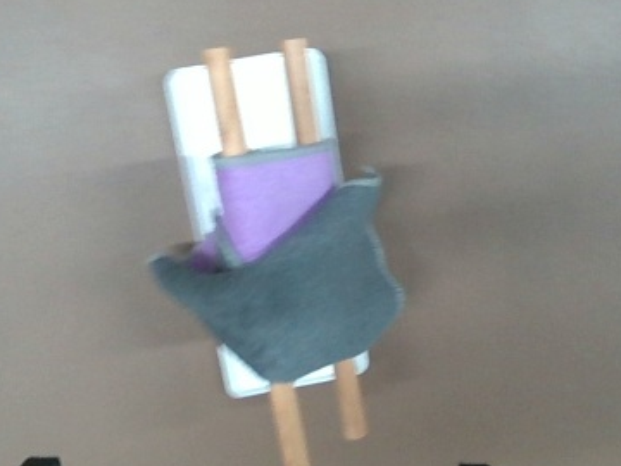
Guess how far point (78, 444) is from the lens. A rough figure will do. Approx. 50 centimeters.
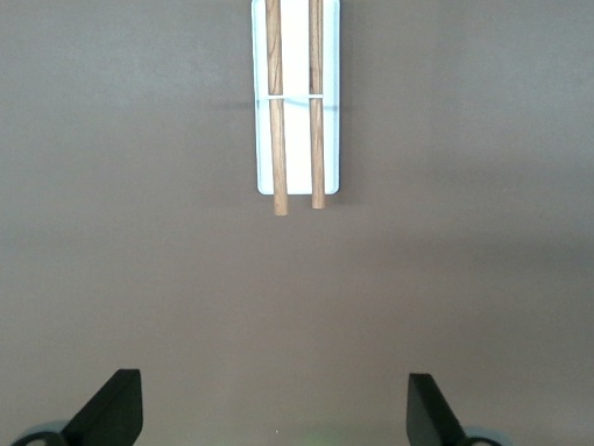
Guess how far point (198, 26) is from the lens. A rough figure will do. Approx. 56 centimeters.
